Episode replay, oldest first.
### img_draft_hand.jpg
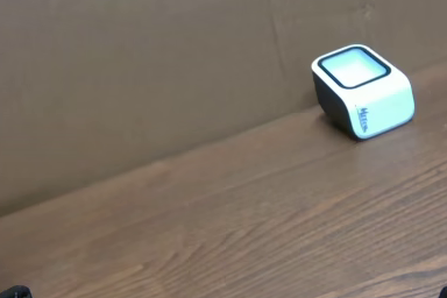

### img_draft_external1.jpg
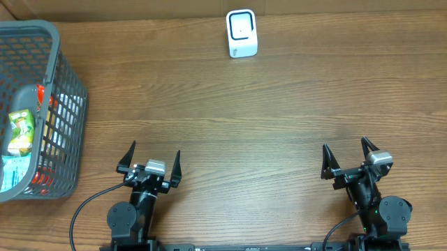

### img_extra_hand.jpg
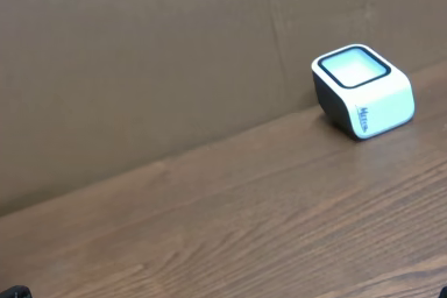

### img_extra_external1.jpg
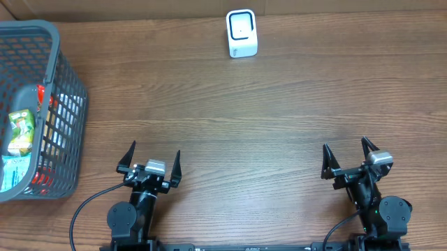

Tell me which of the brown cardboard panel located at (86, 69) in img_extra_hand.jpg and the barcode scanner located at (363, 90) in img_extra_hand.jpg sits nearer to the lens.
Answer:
the barcode scanner
